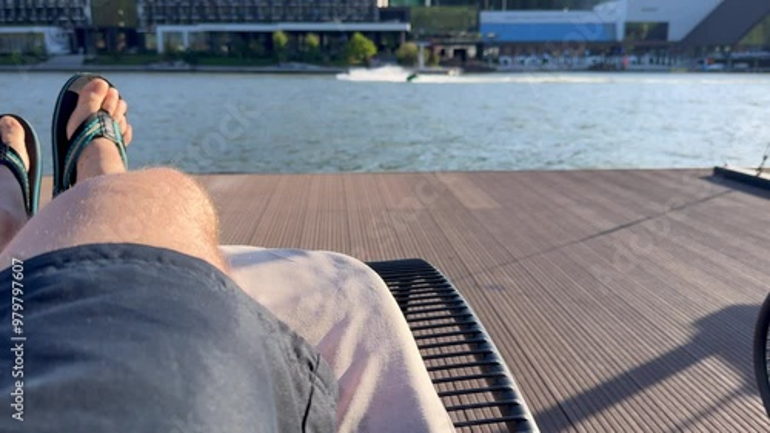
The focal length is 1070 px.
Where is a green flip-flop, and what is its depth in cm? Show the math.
Pixel: (80, 134)
Endpoints: (60, 193), (91, 74)
Size in pixels = sqrt((91 - 60)^2 + (193 - 74)^2) = 123 px
Actual size: about 20.0 cm
Distance = focal length * actual size / size in pixels = 1070 * 20.0 / 123 = 174.0 cm
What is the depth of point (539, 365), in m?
1.724
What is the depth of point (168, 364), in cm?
89.6
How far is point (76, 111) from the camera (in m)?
1.818
